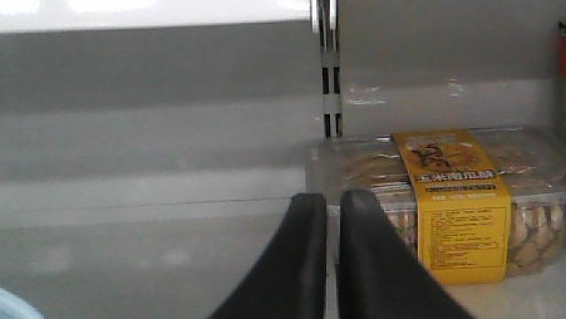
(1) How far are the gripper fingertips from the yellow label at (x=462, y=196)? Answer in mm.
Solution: about 387 mm
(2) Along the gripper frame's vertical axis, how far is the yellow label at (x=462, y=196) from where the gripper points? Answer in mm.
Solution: down: 189 mm
